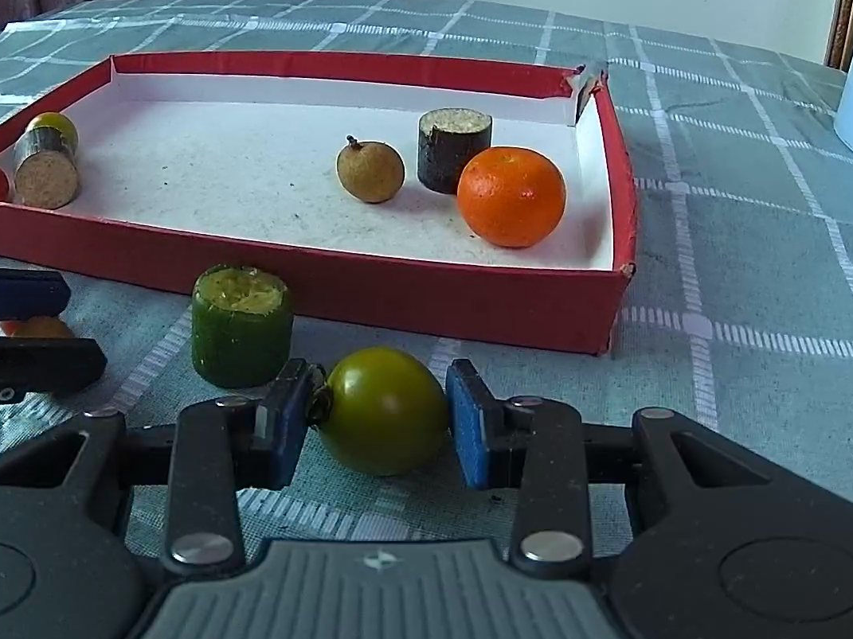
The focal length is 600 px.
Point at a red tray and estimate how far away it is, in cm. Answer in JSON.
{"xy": [266, 259], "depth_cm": 18.8}
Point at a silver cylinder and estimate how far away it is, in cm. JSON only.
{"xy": [47, 167], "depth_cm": 25.3}
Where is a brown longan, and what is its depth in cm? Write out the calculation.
Location: (371, 173)
Edges: (336, 164), (404, 179)
Apparent size = √((404 - 336)² + (179 - 164)²) = 70 px
Real size ≈ 3.1 cm
Distance from the camera = focal length × real size / apparent size = 600 × 3.1 / 70 = 26.6 cm
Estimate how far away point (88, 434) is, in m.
0.077
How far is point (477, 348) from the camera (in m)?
0.192
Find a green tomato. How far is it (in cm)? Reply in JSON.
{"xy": [383, 410], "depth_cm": 12.4}
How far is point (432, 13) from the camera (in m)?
0.569
